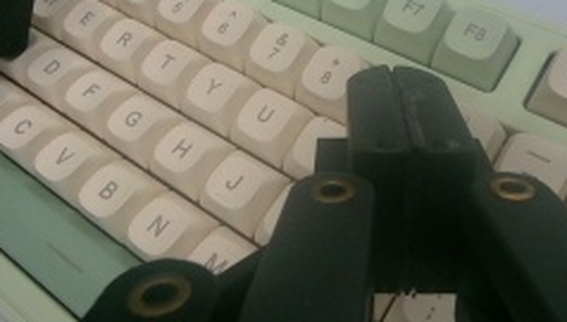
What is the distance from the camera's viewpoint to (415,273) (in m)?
0.078

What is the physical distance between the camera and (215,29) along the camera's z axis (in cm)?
15.3

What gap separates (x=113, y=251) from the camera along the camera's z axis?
13.6 centimetres

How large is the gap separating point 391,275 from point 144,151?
0.088 m

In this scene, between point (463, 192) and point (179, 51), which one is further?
point (179, 51)

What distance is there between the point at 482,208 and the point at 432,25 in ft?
0.259

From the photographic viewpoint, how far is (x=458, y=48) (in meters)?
0.127

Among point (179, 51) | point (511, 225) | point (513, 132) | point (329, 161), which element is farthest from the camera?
point (179, 51)

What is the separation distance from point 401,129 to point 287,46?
74 millimetres

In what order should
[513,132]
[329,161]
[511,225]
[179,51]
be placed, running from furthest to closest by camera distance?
[179,51] > [513,132] > [329,161] > [511,225]

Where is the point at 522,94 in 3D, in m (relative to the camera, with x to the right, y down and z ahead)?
(0.062, -0.017, 0.126)

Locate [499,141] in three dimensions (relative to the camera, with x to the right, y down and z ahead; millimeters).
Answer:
(51, -4, 117)

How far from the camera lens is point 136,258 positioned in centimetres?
13.6

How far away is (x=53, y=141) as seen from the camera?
152 millimetres

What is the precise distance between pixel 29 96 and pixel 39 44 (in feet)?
0.058

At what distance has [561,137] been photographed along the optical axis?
0.388ft

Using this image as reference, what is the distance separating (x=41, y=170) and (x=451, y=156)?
117mm

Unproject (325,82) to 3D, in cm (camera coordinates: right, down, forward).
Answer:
(1.1, -2.1, 13.5)

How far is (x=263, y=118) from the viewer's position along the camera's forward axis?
0.454 feet

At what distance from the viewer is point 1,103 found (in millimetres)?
164

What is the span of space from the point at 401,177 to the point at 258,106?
0.072 m

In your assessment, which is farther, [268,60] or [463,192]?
[268,60]
